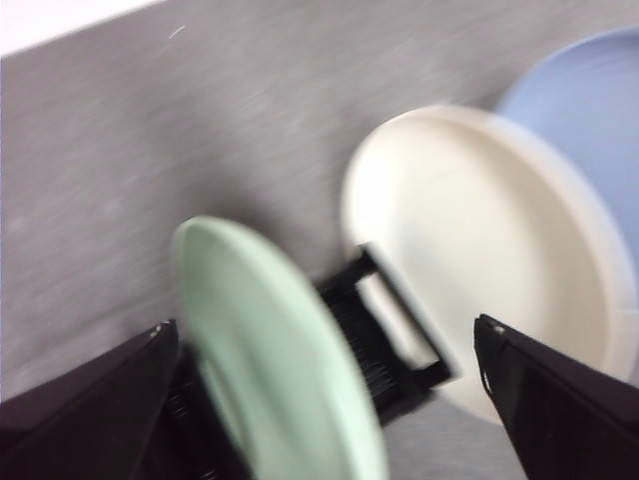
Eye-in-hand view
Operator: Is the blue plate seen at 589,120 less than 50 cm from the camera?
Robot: Yes.
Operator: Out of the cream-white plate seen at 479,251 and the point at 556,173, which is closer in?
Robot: The point at 556,173.
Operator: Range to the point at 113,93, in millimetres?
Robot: ~466 mm.
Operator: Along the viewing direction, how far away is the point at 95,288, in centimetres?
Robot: ~38.4 cm.
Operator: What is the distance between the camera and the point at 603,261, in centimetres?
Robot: ~19.9 cm.
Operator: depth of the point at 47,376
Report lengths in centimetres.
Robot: ~35.5 cm.
